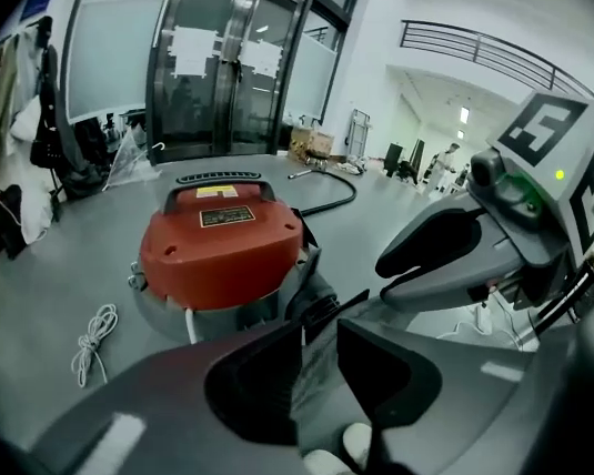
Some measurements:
As the crow flies, the red vacuum cleaner at [221, 251] to point [191, 129] is two hundred twenty-seven centimetres.
Between point [349, 110] and the red vacuum cleaner at [221, 251], the one lying at greater depth is point [349, 110].
A string stretched from point [294, 92] to point [263, 94] would measure fifty-eight centimetres.
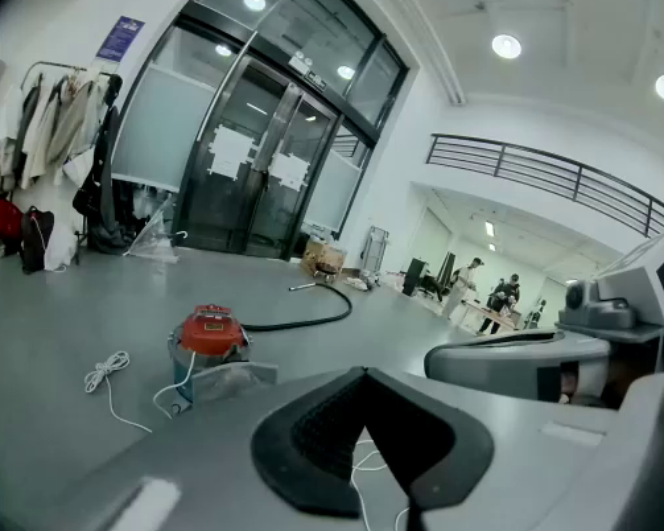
As the crow flies, the vacuum cleaner at [207, 336] to point [510, 217] is five hundred forty-five centimetres.
Between the vacuum cleaner at [207, 336] and point [297, 132], the one lying at greater depth is point [297, 132].
A string stretched from point [537, 313] to point [486, 271] would measure two hundred sixty-two centimetres.
